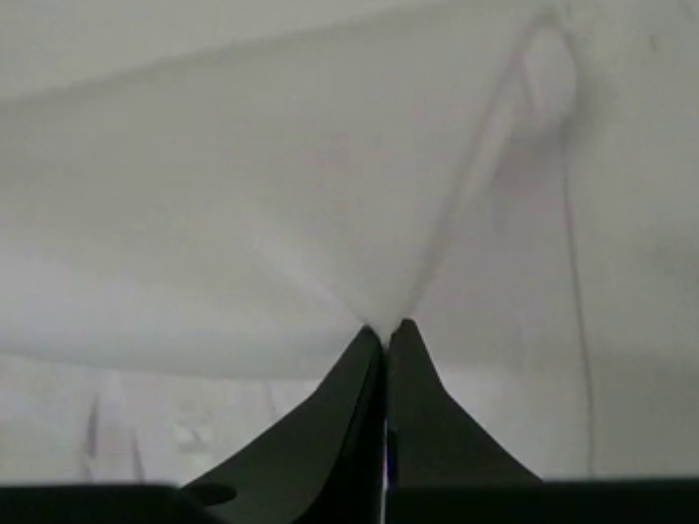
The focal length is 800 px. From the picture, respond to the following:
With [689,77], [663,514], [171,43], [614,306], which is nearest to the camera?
[663,514]

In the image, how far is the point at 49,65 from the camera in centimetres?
40.0

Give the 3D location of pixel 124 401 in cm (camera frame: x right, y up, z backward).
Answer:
(-10.5, -6.6, -38.7)

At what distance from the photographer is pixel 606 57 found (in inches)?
8.31

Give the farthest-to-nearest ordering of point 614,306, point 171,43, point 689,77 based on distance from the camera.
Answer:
point 171,43, point 614,306, point 689,77

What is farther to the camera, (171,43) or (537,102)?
(171,43)

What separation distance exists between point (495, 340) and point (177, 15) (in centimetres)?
19.2

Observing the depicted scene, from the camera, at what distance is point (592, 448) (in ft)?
0.744

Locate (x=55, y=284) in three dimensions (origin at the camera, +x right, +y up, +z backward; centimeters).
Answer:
(-8.2, -0.6, -23.0)

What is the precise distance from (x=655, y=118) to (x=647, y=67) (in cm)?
1.4

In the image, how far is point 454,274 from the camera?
252 mm

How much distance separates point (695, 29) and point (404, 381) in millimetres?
137

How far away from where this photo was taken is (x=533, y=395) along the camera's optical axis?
238mm

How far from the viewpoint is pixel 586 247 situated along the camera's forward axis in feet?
0.726

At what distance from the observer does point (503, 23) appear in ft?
0.756

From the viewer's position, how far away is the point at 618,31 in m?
0.208

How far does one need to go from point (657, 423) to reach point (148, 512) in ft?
0.668

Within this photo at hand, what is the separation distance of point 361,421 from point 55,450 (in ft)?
1.244

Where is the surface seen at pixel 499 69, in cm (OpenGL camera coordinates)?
(4.4, 5.7, -23.1)

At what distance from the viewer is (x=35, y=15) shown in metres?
0.405

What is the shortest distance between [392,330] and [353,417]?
0.147ft

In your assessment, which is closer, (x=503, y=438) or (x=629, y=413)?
(x=629, y=413)
